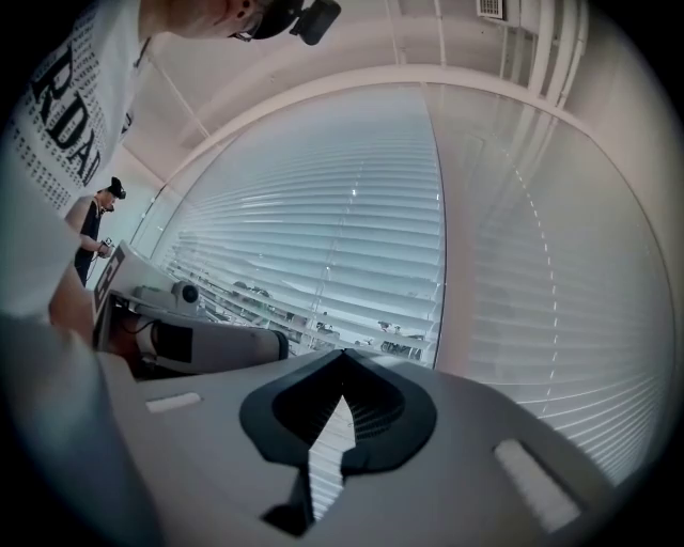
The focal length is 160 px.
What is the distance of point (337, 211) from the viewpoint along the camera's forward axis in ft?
0.889

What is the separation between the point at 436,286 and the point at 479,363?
101 millimetres

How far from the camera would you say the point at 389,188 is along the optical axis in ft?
0.836

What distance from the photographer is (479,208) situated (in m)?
0.190

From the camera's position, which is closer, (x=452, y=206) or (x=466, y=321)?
(x=466, y=321)

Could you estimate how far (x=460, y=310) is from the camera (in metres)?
0.156

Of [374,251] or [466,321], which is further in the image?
[374,251]

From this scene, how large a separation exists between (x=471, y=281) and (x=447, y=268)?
0.034m

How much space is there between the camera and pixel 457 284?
16.7cm

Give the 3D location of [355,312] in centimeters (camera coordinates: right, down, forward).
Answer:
(1.5, 5.2, 19.9)

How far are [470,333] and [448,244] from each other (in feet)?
0.373

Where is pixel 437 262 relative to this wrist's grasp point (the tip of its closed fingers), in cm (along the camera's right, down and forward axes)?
(12.6, -6.4, 8.1)

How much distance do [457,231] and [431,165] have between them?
0.503 feet

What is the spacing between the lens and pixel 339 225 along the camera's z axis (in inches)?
10.13

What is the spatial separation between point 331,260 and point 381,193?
0.142 m

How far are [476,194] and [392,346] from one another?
25.9 cm

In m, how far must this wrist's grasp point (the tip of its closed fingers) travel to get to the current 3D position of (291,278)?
0.164

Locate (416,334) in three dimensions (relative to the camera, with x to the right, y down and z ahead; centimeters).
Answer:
(8.2, 7.2, 16.7)

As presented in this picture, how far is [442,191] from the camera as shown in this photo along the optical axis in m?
0.219

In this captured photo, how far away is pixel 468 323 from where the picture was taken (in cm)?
14.8

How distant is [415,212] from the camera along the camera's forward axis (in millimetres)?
224

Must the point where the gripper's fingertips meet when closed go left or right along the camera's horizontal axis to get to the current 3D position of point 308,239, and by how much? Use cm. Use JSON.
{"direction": "left", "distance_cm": 5.2}

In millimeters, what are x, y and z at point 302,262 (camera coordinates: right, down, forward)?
(-64, -14, 251)
